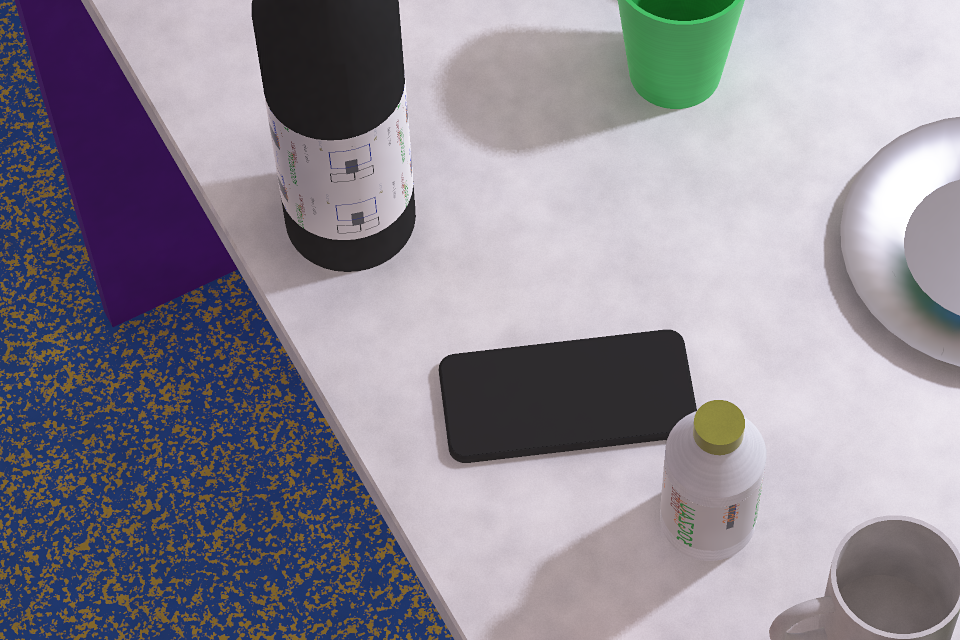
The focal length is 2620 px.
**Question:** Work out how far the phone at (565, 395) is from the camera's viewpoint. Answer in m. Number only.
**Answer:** 1.68

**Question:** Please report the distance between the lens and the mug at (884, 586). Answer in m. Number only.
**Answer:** 1.61

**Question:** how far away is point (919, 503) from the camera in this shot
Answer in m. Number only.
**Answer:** 1.64

